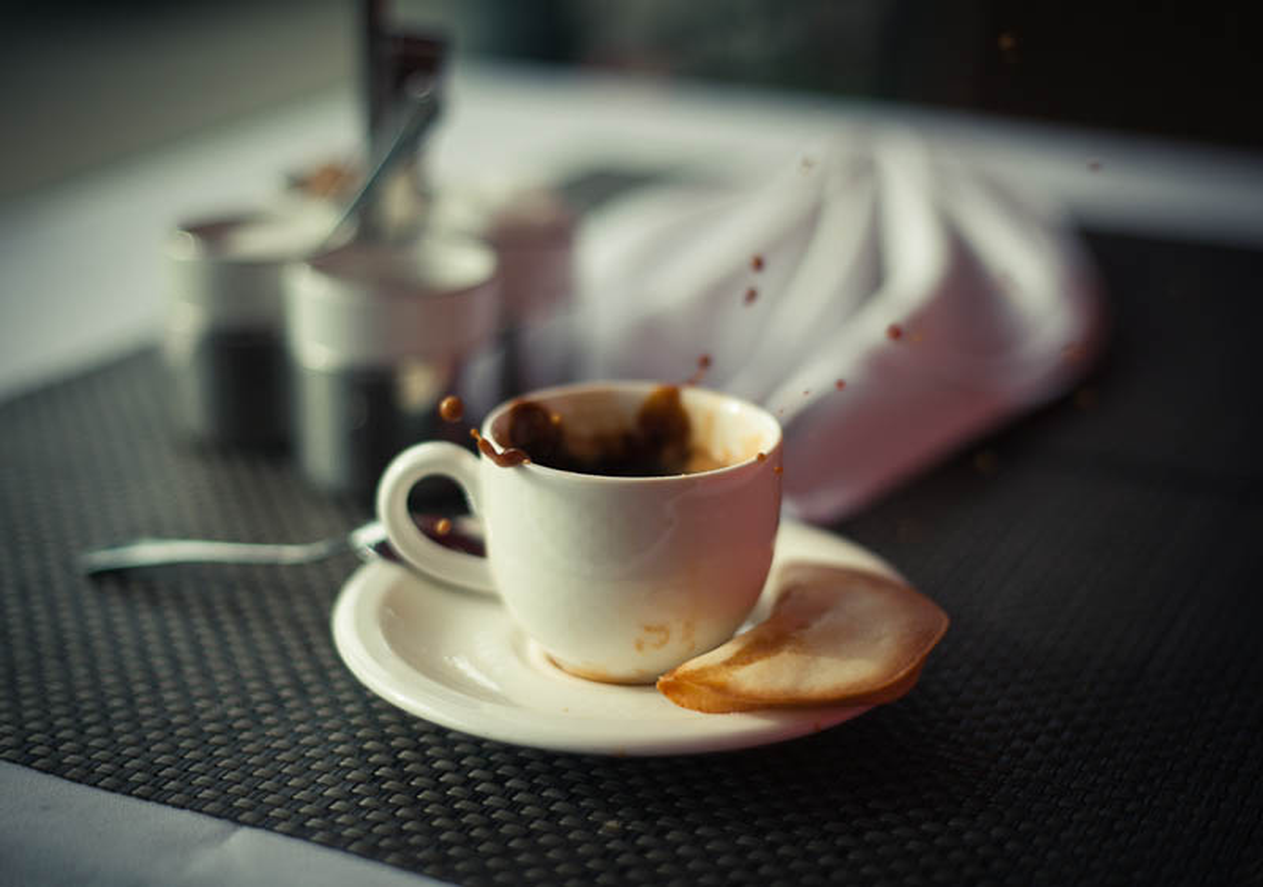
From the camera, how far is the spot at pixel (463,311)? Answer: 51.4 centimeters
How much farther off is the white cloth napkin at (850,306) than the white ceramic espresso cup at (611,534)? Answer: 20.1 centimeters
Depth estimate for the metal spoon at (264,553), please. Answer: 49.7 centimeters
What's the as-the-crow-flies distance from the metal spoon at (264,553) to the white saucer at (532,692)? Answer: 10.7 centimeters
